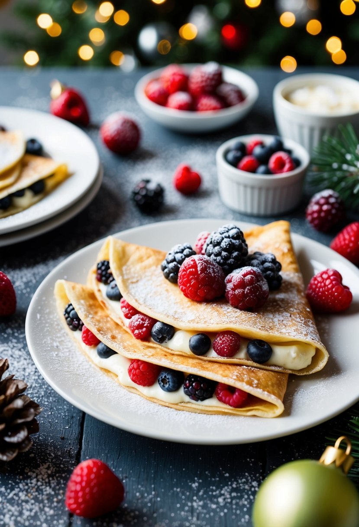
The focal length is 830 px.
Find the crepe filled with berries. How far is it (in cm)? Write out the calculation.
Pixel: (165, 365)
Edge pixels: (58, 311), (279, 414)
Size in pixels = sqrt((279 - 58)^2 + (414 - 311)^2) = 244 px
Real size: about 14.3 cm
Distance from the camera = focal length * real size / size in pixels = 830 * 14.3 / 244 = 48.6 cm
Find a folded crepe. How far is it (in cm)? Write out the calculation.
Pixel: (218, 313)
Edge pixels: (90, 271), (317, 332)
Size in pixels = sqrt((317 - 90)^2 + (332 - 271)^2) = 235 px
Real size: about 14.5 cm
Distance from the camera = focal length * real size / size in pixels = 830 * 14.5 / 235 = 51.2 cm
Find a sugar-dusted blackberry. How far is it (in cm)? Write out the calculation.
Pixel: (227, 248)
Edge pixels: (222, 226), (232, 270)
Size in pixels = sqrt((232 - 222)^2 + (270 - 226)^2) = 45 px
Real size: about 2.8 cm
Distance from the camera = focal length * real size / size in pixels = 830 * 2.8 / 45 = 51.6 cm
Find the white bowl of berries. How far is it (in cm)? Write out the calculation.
Pixel: (195, 95)
Edge pixels: (134, 95), (258, 95)
Size in pixels = 258 - 134 = 124 px
Real size: about 11.7 cm
Distance from the camera = focal length * real size / size in pixels = 830 * 11.7 / 124 = 78.3 cm
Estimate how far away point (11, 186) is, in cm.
64.5
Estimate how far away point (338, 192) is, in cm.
67.1
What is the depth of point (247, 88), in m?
0.82
